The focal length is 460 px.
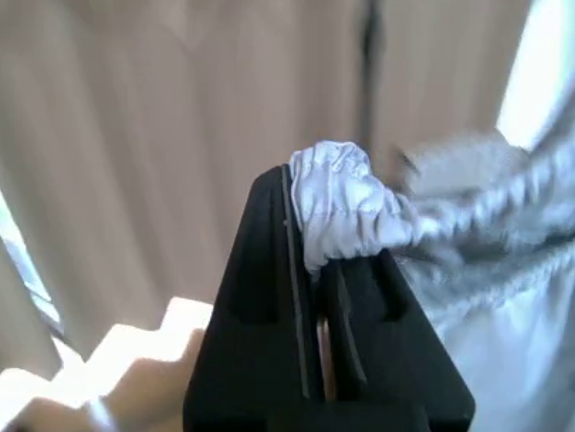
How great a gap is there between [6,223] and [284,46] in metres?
0.61

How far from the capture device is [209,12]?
2.570ft

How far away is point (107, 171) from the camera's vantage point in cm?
85.2

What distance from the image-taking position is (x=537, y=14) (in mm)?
1190

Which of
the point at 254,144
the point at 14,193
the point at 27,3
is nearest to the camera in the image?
the point at 27,3

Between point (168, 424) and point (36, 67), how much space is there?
0.78m

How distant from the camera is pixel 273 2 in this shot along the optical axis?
0.83m

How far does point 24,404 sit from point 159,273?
1.391ft

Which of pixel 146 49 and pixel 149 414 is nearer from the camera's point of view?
pixel 146 49

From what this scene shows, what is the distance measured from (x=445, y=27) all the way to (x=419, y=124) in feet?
0.79

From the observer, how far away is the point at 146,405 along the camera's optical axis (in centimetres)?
103.7

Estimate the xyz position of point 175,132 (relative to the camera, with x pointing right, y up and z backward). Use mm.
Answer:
(-218, 161, -879)

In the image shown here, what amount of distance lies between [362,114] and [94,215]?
0.64 metres

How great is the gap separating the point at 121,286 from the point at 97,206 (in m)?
0.22

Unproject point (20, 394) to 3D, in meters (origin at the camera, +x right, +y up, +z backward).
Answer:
(-0.615, -0.410, -1.039)

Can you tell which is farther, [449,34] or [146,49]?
[449,34]

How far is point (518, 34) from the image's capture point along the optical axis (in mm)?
1217

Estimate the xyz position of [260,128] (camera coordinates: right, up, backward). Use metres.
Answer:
(-0.060, 0.186, -0.971)

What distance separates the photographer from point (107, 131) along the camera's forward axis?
81.1cm

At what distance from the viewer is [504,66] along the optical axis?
1.26 metres

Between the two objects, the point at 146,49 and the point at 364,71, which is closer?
the point at 146,49

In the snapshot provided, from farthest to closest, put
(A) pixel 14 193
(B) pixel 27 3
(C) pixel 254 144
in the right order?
(C) pixel 254 144, (A) pixel 14 193, (B) pixel 27 3

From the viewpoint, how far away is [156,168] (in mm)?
903
